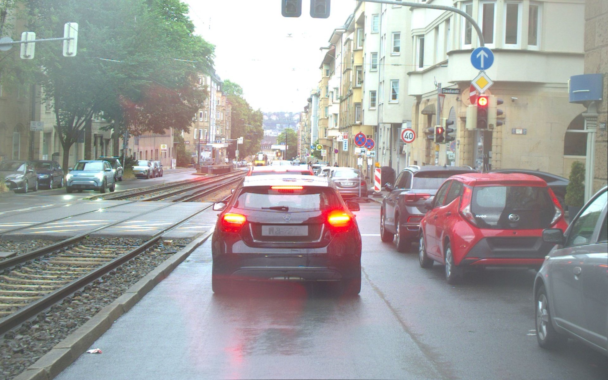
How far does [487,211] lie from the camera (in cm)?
1396

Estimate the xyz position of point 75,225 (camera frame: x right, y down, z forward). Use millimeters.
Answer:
(-5056, 868, 24190)

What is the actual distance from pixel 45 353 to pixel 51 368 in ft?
3.54

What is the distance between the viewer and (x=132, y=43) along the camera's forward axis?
6029cm

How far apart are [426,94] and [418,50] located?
295 inches

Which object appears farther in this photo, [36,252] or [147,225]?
[147,225]

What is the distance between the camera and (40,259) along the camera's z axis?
17.4 m

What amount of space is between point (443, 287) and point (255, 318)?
3.99 m

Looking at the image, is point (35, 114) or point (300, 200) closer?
point (300, 200)

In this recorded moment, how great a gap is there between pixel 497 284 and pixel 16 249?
908 cm

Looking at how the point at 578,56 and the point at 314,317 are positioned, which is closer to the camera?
the point at 314,317

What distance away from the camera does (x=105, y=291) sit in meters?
13.5

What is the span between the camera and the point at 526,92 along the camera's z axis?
3914 cm

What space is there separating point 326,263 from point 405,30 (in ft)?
167

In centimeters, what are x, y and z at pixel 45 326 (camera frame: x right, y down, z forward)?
(-249, 136, 1055)

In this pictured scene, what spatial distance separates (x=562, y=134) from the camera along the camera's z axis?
3918 centimetres

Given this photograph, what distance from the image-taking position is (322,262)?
12.4 m

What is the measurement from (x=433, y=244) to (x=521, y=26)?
2932 cm

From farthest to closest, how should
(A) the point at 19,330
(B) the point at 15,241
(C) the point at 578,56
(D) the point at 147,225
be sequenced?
(C) the point at 578,56 > (D) the point at 147,225 > (B) the point at 15,241 > (A) the point at 19,330

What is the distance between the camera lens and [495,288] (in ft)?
46.1

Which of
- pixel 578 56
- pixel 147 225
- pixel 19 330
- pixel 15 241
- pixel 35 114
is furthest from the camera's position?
pixel 35 114

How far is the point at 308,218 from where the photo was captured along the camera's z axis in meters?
12.3

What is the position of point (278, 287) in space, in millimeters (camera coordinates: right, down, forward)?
(-272, 1148, 12363)
